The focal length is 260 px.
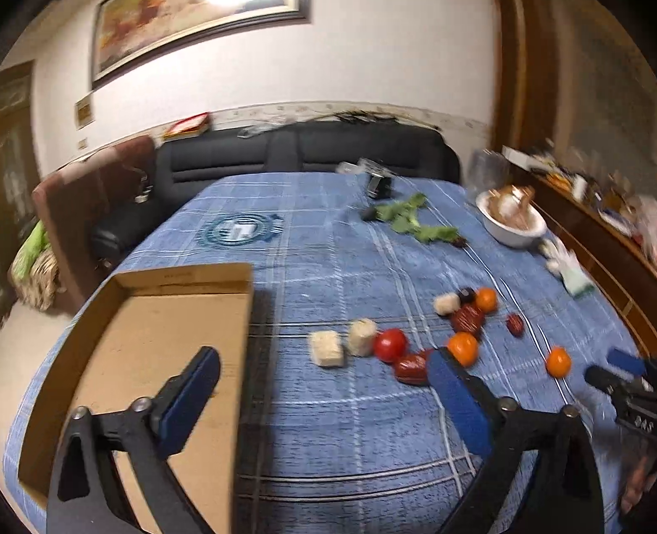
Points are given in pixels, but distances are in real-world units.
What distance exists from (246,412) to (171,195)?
1559 mm

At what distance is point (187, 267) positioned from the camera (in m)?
0.275

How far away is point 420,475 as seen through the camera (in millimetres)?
133

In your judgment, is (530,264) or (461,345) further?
(530,264)

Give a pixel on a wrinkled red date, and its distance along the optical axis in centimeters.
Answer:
(410, 368), 19.4 centimeters

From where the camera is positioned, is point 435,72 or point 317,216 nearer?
point 317,216

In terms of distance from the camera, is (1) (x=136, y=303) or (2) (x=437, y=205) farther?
(2) (x=437, y=205)

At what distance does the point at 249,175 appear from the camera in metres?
0.663

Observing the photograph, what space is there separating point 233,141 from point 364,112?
2.545 feet

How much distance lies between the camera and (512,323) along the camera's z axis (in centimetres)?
23.8

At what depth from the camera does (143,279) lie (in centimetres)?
26.8

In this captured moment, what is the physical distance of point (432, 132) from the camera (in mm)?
1237

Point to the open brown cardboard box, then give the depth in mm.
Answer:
[150, 328], 233 mm

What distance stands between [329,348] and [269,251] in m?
0.206

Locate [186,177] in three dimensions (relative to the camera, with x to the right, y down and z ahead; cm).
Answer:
(-85.6, -55.0, 132.7)

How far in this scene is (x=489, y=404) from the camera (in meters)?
0.060

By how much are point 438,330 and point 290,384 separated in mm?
162

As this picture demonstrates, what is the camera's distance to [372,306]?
28.2cm

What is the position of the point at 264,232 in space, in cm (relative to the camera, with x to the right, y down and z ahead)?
(-10.5, -5.7, 41.8)

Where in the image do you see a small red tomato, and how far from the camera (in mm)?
(390,345), 211 mm
